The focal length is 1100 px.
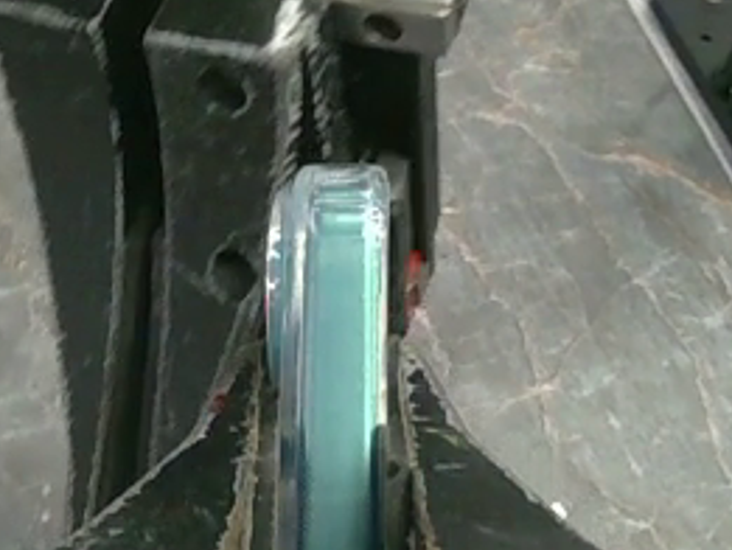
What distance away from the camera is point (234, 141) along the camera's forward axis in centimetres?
16.0

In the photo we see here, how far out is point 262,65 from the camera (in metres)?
0.150

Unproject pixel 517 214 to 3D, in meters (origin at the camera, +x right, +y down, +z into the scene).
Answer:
(0.072, -0.029, 0.526)

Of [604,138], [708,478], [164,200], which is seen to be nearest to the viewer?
[164,200]

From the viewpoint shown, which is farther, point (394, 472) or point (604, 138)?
point (604, 138)

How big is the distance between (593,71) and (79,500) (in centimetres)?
46.9

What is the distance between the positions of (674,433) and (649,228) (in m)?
0.114

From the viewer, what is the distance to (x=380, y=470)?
11.0cm

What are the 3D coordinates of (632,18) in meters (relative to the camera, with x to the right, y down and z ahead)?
(0.155, -0.150, 0.636)

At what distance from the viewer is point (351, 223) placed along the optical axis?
122 millimetres

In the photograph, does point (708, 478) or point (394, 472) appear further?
point (708, 478)

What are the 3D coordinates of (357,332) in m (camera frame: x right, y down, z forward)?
(-0.001, 0.006, 0.118)

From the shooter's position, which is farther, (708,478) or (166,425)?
(708,478)

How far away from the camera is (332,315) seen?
0.388 feet

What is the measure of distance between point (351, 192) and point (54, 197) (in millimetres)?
73

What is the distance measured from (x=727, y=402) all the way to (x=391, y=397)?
385mm

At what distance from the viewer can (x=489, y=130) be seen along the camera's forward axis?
56.2cm

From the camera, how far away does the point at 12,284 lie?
18.37 inches

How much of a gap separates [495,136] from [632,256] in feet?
0.312

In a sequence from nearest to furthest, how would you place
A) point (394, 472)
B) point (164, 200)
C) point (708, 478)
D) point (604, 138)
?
point (394, 472) → point (164, 200) → point (708, 478) → point (604, 138)

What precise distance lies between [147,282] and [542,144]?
0.406 m

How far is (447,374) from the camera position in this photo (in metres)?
0.464

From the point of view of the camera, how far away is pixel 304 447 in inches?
4.46
